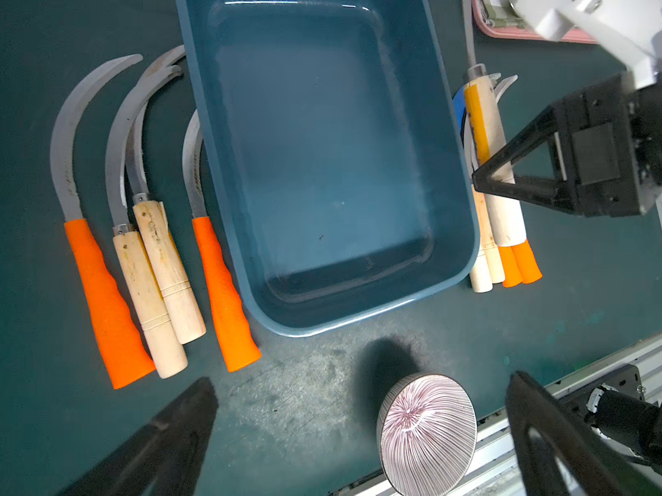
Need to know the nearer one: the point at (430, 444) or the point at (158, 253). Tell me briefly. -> The point at (158, 253), it seems.
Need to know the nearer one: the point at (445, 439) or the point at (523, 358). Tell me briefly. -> The point at (445, 439), it seems.
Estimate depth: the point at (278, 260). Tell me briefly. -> It's roughly 0.306 m from the lens.
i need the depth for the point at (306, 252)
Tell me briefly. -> That's 0.313 m.
